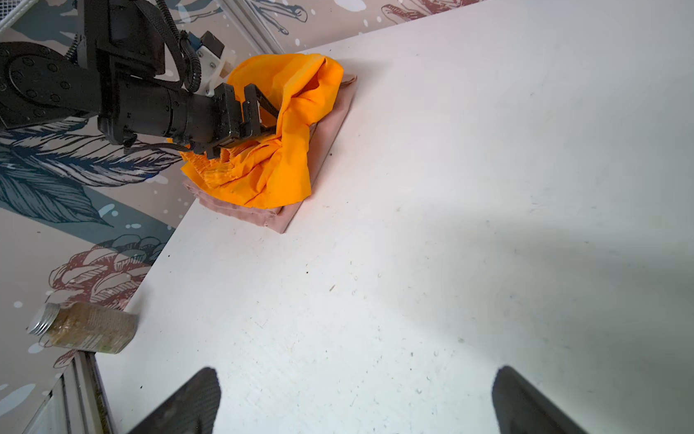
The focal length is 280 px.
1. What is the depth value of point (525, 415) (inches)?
Around 2.9 in.
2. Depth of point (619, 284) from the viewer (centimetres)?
Somewhere near 17.5 cm.
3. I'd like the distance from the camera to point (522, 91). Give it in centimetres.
Depth: 28.2 cm.
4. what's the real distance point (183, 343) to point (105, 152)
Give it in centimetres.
38.4 cm
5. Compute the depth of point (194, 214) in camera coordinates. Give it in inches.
That's 22.2 in.
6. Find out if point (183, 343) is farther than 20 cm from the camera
yes
